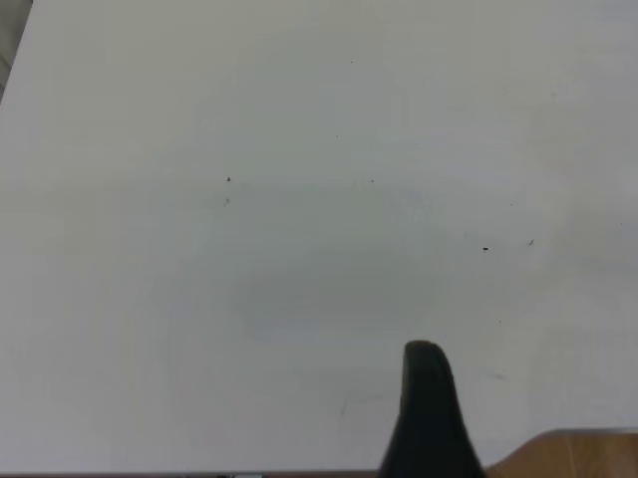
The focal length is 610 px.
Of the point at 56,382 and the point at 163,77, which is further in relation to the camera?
the point at 163,77

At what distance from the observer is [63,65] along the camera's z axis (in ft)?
1.814

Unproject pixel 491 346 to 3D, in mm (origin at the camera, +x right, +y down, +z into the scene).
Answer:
(118, 71, 435)

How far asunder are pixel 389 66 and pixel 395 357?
0.264m

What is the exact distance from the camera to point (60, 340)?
0.443 meters

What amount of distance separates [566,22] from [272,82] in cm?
27.4

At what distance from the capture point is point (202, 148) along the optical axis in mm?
511

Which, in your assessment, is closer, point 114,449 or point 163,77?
point 114,449

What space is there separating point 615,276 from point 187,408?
323 mm

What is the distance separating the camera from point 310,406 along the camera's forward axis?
420mm

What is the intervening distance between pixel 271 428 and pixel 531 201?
0.865 feet

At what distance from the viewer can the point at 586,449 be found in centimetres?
40.5

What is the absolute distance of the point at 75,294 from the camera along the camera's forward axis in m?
0.458

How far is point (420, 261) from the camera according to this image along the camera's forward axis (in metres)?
0.464

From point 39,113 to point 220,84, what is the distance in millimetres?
157

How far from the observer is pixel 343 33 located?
1.846ft

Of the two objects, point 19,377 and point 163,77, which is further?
point 163,77

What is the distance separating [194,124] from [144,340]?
19.0cm

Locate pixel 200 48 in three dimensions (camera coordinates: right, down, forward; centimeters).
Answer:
(-11.3, -18.0, 55.8)

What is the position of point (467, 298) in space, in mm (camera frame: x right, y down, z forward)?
(104, 38, 451)

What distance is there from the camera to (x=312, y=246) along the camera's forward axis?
0.471m
